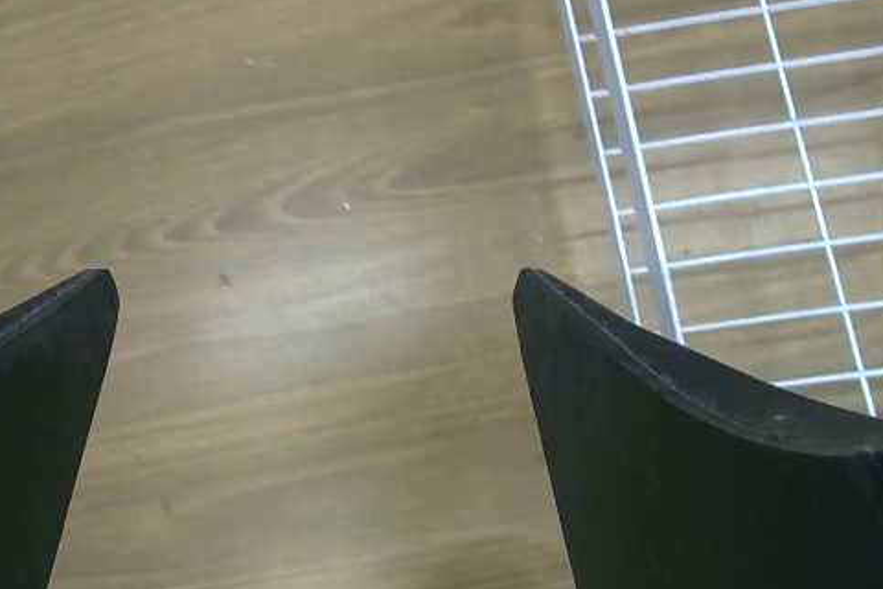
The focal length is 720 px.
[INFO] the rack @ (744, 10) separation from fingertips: 32cm
